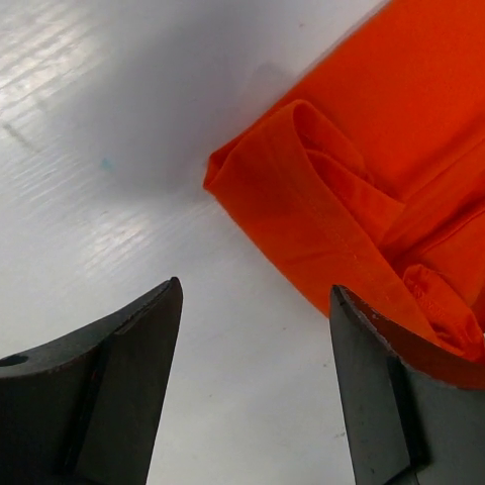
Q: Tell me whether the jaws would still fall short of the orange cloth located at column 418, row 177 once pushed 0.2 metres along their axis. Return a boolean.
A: False
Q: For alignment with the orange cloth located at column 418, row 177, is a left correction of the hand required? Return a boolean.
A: False
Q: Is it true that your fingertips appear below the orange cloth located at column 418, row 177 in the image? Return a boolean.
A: True
